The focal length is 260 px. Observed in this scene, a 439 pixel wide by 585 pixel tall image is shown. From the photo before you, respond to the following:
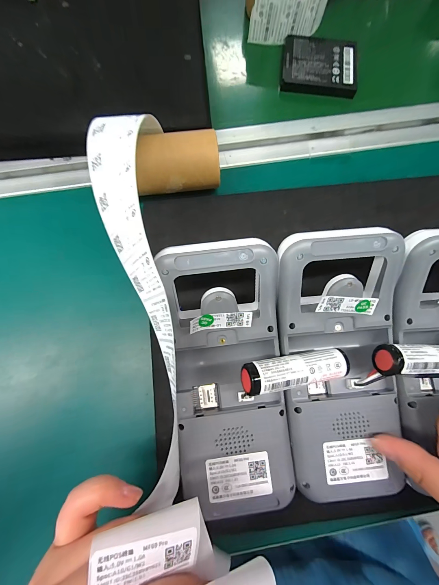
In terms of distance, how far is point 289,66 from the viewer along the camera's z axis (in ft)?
0.834

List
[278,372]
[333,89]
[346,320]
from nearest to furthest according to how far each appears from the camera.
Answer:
1. [278,372]
2. [346,320]
3. [333,89]

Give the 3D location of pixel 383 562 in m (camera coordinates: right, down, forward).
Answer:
(0.129, 0.212, 0.202)

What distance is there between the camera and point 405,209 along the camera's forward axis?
0.218 meters

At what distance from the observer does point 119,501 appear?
0.127 metres

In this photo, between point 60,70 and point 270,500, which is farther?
point 60,70

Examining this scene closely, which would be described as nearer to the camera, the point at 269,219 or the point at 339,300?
the point at 339,300

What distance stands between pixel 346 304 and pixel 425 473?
0.323ft

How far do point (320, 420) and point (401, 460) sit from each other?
4.5 centimetres

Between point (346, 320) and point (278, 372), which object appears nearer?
point (278, 372)

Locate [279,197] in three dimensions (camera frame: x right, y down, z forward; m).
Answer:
(0.051, -0.081, 0.219)

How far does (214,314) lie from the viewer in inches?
6.13

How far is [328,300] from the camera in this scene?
158mm

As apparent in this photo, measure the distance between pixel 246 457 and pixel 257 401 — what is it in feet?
0.108

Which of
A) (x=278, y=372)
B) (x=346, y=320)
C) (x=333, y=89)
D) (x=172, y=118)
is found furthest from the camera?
(x=333, y=89)

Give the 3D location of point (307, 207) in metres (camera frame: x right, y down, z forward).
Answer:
(0.074, -0.071, 0.216)

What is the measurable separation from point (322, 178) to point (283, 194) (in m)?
0.049

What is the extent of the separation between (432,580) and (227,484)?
22.4cm

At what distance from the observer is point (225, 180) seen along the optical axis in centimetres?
23.2

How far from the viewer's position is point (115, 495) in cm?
12.7

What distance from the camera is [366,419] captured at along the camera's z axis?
165mm

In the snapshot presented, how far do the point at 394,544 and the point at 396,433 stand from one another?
0.138 metres

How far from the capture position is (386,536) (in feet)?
0.718
